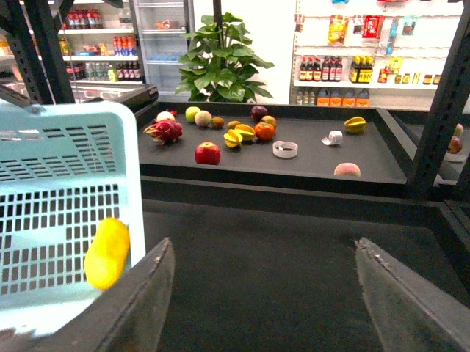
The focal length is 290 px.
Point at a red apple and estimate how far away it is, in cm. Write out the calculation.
Location: (208, 153)
Edges: (194, 153), (220, 153)
Size in pixels = 220 - 194 = 26 px
Physical size ~ 9.3 cm
Depth = focal length * physical size / size in pixels = 290 * 9.3 / 26 = 103.7 cm
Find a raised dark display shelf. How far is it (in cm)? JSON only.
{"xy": [308, 158], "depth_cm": 114.1}
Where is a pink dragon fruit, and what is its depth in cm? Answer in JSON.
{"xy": [164, 131], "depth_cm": 123.3}
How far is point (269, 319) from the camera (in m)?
0.55
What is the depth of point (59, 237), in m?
0.51
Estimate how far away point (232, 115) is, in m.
1.59
